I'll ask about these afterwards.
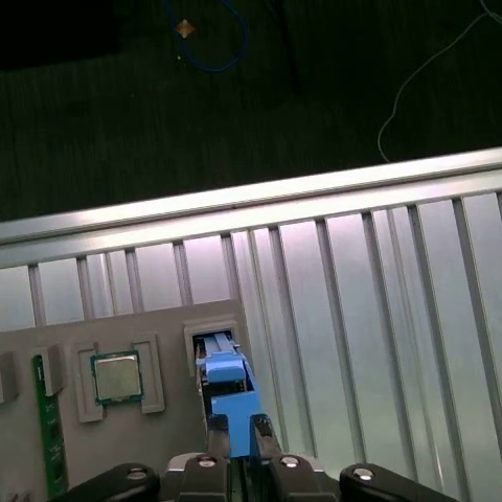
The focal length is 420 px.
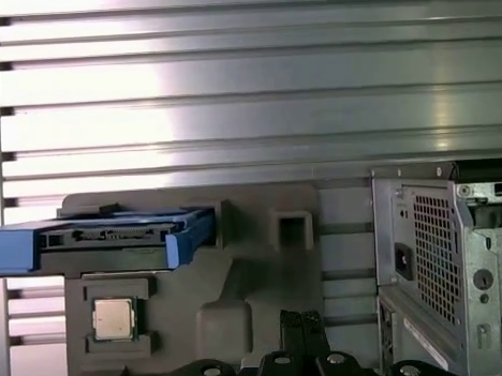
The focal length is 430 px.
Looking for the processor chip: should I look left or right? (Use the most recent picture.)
left
